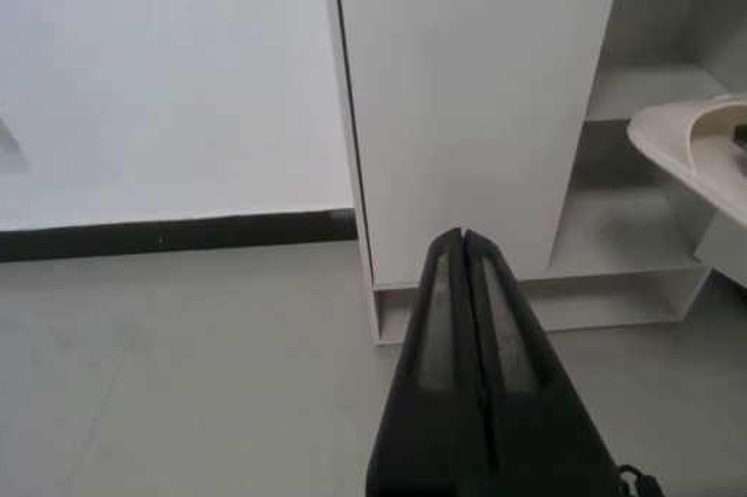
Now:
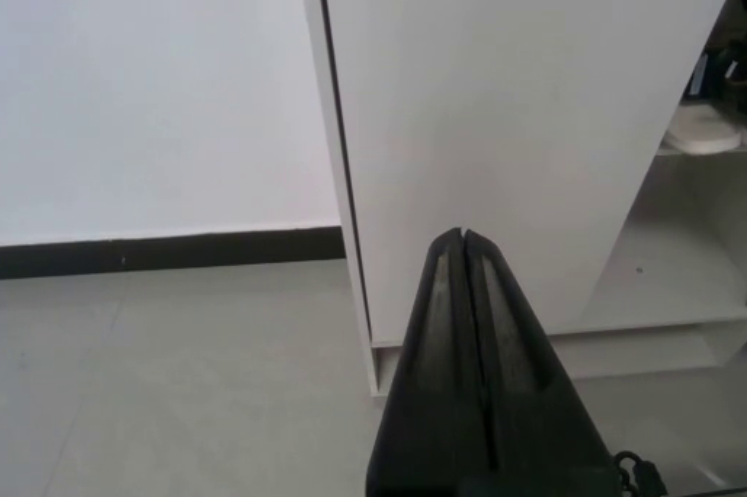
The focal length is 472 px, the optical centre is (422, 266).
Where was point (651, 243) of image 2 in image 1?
[609, 210]
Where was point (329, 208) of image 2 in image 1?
[339, 192]
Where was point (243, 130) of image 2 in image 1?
[270, 123]
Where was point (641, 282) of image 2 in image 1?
[600, 239]
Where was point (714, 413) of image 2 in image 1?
[671, 355]
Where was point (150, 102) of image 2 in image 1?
[197, 100]
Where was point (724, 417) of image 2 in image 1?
[680, 358]
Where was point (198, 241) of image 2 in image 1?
[227, 223]
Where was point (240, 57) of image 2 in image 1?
[271, 62]
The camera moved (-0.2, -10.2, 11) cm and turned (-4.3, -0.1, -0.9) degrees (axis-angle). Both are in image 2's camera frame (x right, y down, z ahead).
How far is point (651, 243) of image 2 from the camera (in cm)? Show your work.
Same point in image 1: (609, 210)
Lens distortion: small
Corrected for the turn = (609, 210) rotated by (4.3, 0.1, 0.9) degrees = (613, 177)
Parallax in y = 177 - 243 = -66 px
Pixels from centre = 177 - 266 = -89 px
Depth = (focal length * move down - pixels from centre * move ahead) / parallax = (472 * (-10.2) - (-89) * 11) / (-66) = (-4814.4 - (-979)) / (-66) = -3835.4 / (-66) = 58.1 cm
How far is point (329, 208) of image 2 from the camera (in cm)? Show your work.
Same point in image 1: (339, 192)
Lens distortion: small
Corrected for the turn = (339, 192) rotated by (4.3, 0.1, 0.9) degrees = (340, 154)
Parallax in y = 154 - 208 = -54 px
Pixels from centre = 154 - 266 = -112 px
Depth = (focal length * move down - pixels from centre * move ahead) / parallax = (472 * (-10.2) - (-112) * 11) / (-54) = (-4814.4 - (-1232)) / (-54) = -3582.4 / (-54) = 66.3 cm
